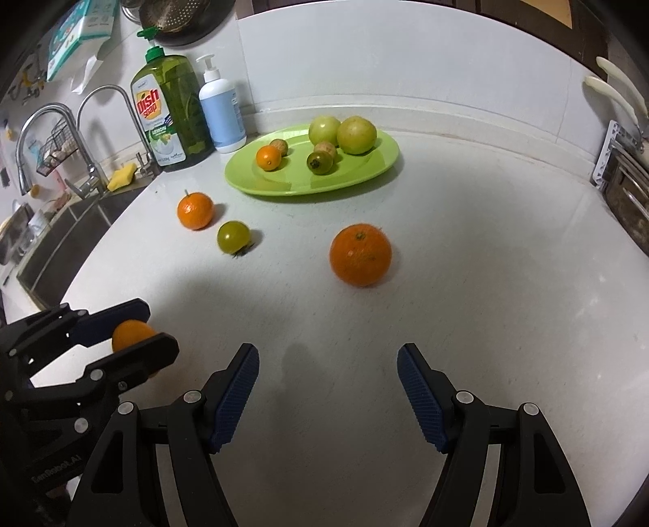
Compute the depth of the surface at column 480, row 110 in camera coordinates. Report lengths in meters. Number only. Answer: 0.299
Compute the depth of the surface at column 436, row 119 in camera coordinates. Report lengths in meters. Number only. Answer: 0.329
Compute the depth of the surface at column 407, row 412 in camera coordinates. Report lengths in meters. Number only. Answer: 0.121
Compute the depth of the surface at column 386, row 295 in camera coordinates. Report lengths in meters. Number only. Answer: 0.170
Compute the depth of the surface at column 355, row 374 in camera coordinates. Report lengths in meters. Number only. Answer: 0.138
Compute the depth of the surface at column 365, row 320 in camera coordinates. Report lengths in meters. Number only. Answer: 0.159
